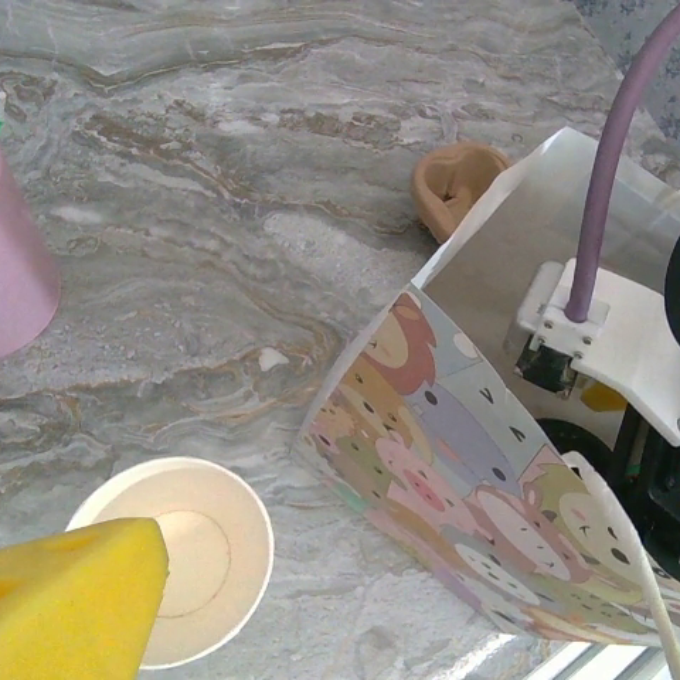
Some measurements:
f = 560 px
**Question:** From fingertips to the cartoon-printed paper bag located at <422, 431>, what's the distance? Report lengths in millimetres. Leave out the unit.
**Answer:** 138

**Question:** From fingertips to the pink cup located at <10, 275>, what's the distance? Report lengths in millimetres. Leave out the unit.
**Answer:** 327

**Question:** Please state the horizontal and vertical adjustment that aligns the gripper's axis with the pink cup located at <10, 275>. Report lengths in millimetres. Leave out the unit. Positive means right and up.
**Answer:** (-236, -29)

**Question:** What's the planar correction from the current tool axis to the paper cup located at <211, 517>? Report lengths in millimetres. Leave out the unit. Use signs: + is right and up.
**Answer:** (-134, -175)

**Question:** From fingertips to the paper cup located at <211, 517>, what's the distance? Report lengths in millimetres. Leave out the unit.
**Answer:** 293

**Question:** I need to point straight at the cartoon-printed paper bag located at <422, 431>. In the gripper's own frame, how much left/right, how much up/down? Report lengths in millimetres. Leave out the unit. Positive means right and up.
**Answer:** (-2, -62)

